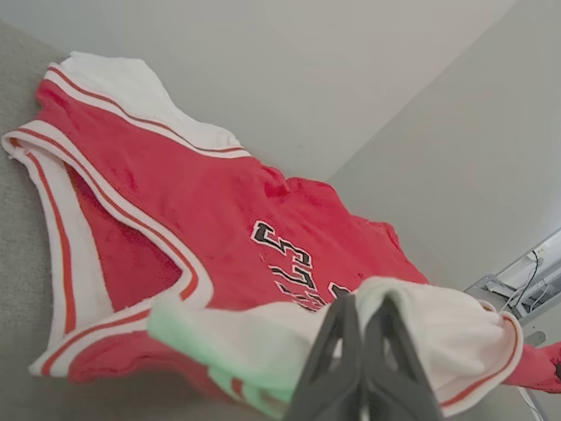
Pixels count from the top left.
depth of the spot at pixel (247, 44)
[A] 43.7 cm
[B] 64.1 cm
B
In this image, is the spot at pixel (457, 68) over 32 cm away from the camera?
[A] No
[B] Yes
B
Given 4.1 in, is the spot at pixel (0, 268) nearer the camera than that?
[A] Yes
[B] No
B
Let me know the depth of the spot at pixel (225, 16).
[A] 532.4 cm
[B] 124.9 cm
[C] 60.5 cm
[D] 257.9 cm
C
